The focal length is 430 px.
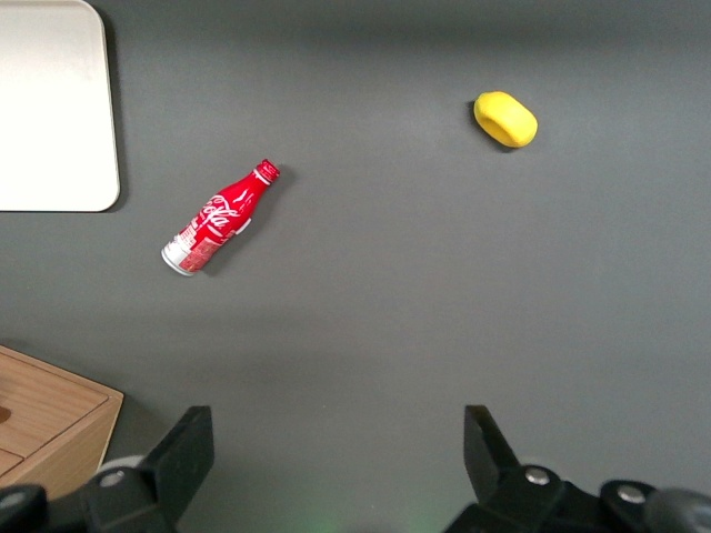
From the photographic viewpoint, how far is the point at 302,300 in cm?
61.9

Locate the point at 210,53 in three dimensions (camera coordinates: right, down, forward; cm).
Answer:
(-19.9, -28.3, 56.3)

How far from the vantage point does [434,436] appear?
643 mm

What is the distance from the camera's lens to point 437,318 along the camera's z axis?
2.025 ft

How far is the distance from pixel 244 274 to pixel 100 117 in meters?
0.290

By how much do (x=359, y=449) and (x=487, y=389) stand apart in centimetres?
21.3

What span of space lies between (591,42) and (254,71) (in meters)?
0.441

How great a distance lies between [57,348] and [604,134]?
83.3 centimetres

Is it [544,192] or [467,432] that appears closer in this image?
[467,432]

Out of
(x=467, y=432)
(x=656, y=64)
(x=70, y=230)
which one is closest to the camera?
(x=467, y=432)

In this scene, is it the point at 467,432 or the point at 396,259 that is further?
the point at 396,259

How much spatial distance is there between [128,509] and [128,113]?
61.3 centimetres

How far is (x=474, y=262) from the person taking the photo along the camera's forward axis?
0.601 meters

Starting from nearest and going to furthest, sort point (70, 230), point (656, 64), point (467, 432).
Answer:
point (467, 432) → point (656, 64) → point (70, 230)

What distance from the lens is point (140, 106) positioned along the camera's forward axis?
574mm

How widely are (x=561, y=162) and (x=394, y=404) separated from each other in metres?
0.414

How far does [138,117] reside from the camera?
22.72 inches

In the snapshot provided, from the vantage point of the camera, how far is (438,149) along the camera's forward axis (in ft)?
1.889

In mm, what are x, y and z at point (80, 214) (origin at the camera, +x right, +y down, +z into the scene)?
(-394, -74, 597)

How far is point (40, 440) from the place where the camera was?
517 millimetres

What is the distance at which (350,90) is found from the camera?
1.858 feet

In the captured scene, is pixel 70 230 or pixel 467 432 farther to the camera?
pixel 70 230

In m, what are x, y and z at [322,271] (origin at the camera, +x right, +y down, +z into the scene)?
(-0.054, 0.006, 0.610)
